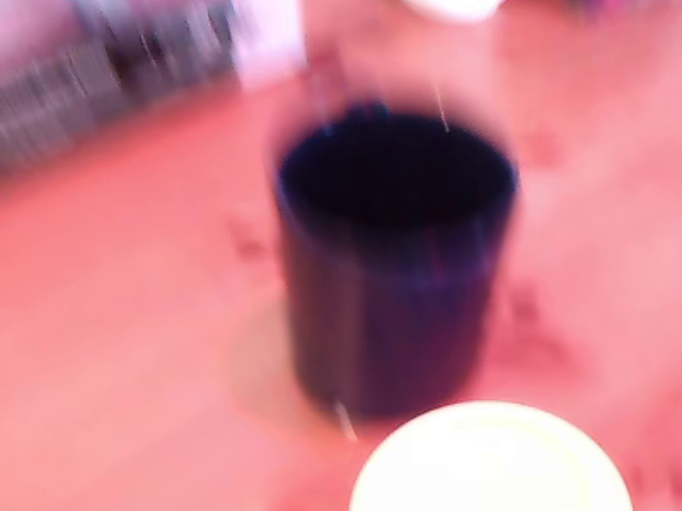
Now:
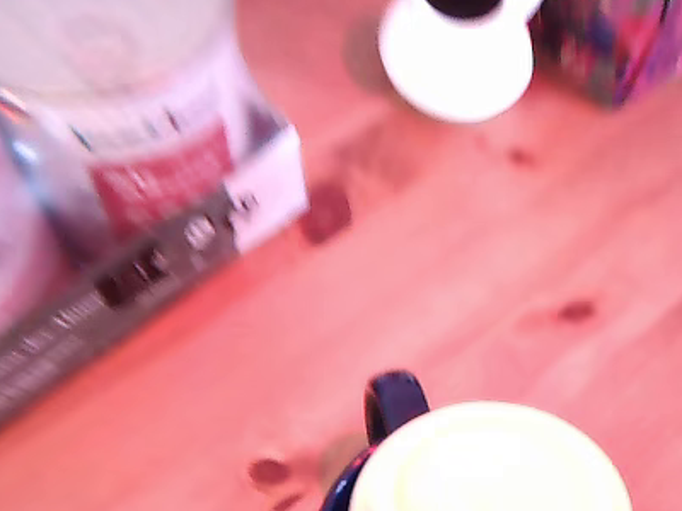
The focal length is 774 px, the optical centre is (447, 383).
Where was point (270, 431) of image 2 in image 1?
[250, 211]
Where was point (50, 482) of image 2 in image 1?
[43, 226]
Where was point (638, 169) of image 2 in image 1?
[607, 65]
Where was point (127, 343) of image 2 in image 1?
[128, 136]
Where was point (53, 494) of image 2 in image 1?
[44, 235]
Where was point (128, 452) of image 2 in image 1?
[118, 212]
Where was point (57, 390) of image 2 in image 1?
[60, 163]
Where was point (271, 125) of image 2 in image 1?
out of view
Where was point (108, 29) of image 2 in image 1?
out of view
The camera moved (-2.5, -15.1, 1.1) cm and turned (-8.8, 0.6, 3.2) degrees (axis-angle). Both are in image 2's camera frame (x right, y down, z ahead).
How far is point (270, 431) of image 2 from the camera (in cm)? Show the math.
Match in image 1: (250, 211)
Lens distortion: small
Corrected for the turn = (250, 211) rotated by (8.8, -0.6, -3.2) degrees = (219, 93)
Parallax in y = 93 - 431 = -338 px
Pixels from centre = 93 - 383 = -290 px
Depth = (focal length * move down - pixels from centre * move ahead) / parallax = (774 * (-15.1) - (-290) * 1.1) / (-338) = (-11687.4 - (-319)) / (-338) = -11368.4 / (-338) = 33.6 cm
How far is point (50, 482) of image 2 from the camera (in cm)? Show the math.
Match in image 1: (43, 226)
Lens distortion: small
Corrected for the turn = (43, 226) rotated by (8.8, -0.6, -3.2) degrees = (3, 121)
Parallax in y = 121 - 482 = -361 px
Pixels from centre = 121 - 383 = -262 px
Depth = (focal length * move down - pixels from centre * move ahead) / parallax = (774 * (-15.1) - (-262) * 1.1) / (-361) = (-11687.4 - (-288.2)) / (-361) = -11399.2 / (-361) = 31.6 cm
